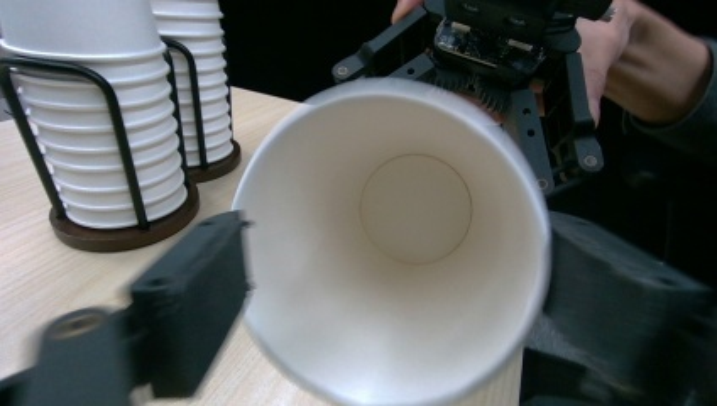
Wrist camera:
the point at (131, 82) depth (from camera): 22.8 centimetres
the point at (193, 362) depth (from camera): 7.1 centimetres
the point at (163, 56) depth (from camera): 26.1 centimetres
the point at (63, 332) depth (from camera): 5.9 centimetres
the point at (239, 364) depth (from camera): 20.4 centimetres
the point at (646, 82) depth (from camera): 24.5 centimetres
